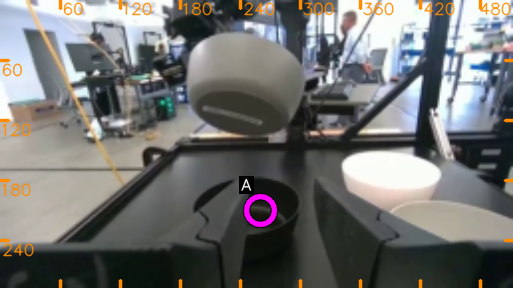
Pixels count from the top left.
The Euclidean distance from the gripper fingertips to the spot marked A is 36 cm.
